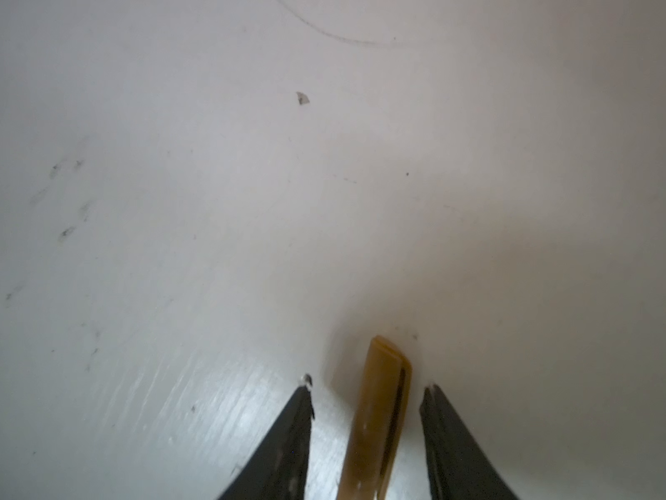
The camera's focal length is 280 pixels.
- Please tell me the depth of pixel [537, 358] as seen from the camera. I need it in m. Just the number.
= 0.091
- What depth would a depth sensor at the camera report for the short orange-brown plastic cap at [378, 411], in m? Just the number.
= 0.097
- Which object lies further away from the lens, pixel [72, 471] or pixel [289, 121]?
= pixel [72, 471]
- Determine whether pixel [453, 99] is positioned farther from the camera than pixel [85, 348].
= no
